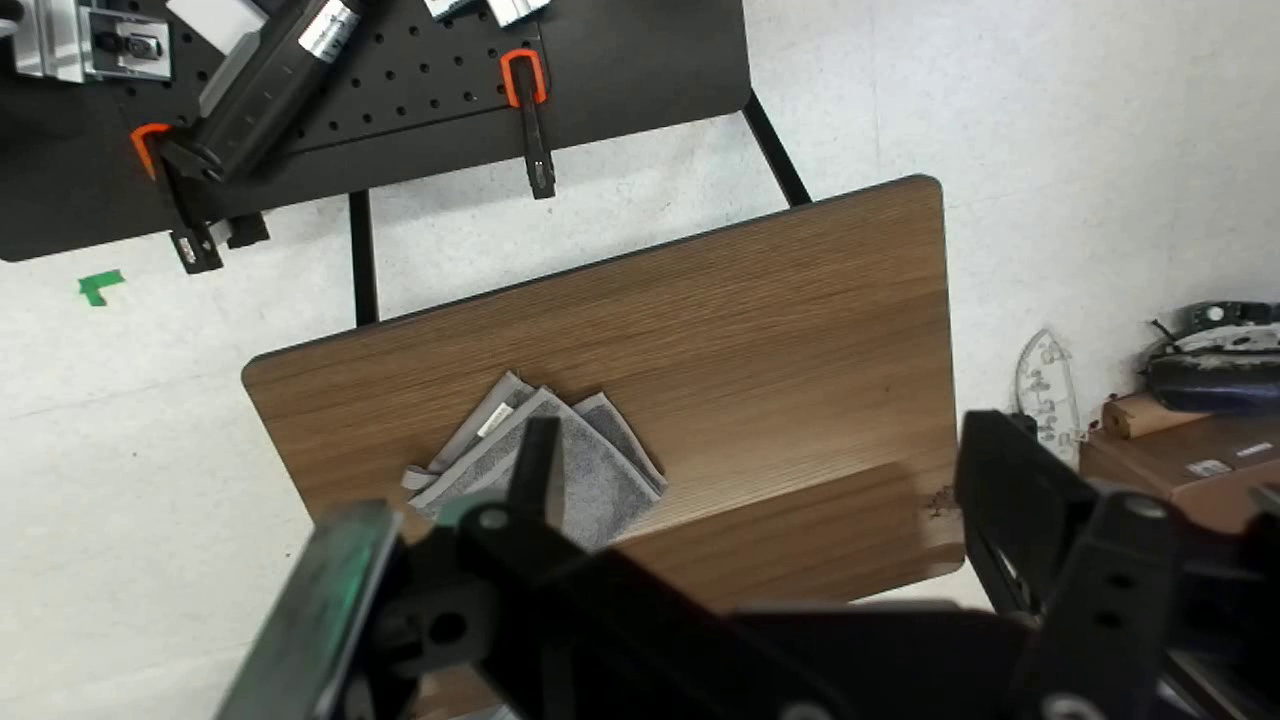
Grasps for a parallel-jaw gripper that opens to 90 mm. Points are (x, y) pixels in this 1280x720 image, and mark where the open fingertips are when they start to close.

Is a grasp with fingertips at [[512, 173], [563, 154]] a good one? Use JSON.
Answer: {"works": true}

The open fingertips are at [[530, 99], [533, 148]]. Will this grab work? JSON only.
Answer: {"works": false, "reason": "too_narrow"}

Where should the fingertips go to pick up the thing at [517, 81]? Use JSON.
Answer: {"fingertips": [[508, 127], [555, 120]]}

